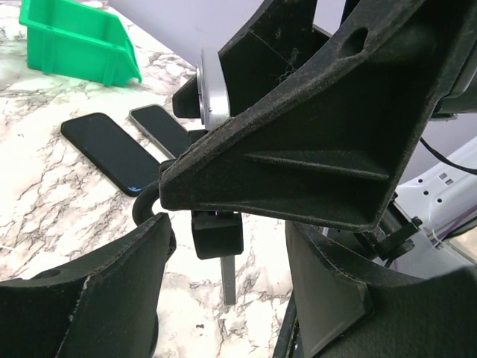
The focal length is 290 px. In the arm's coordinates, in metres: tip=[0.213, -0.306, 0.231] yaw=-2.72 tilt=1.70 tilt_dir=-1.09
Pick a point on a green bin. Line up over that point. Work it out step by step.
Green bin: at (77, 40)
Where the gripper would land: (134, 352)
Error right in the image ≈ -0.208 m
Error up in the image ≈ 0.374 m
Image right, in the arm's axes = (cos(yaw), sin(yaw)) = (cos(-2.72), sin(-2.72)) = (-0.912, -0.409)
Image up, in the arm's axes = (-sin(yaw), cos(yaw)) = (0.409, -0.912)
Move = error right · image right + error up · image up = -0.208 · (-0.912, -0.409) + 0.374 · (0.409, -0.912) = (0.343, -0.256) m
New position = tip + move = (0.213, -0.306) + (0.343, -0.256) = (0.556, -0.562) m
Length of the move = √(0.343² + (-0.256)²) = 0.428 m
Lined up already (within 0.02 m)? 0.428 ≥ 0.02, so no
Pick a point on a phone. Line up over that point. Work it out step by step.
Phone: at (112, 149)
Where the gripper would land: (134, 352)
Error right in the image ≈ -0.102 m
Error up in the image ≈ 0.244 m
Image right, in the arm's axes = (cos(yaw), sin(yaw)) = (cos(-2.72), sin(-2.72)) = (-0.912, -0.409)
Image up, in the arm's axes = (-sin(yaw), cos(yaw)) = (0.409, -0.912)
Move = error right · image right + error up · image up = -0.102 · (-0.912, -0.409) + 0.244 · (0.409, -0.912) = (0.193, -0.181) m
New position = tip + move = (0.213, -0.306) + (0.193, -0.181) = (0.406, -0.487) m
Length of the move = √(0.193² + (-0.181)²) = 0.265 m
Lined up already (within 0.02 m)? 0.265 ≥ 0.02, so no
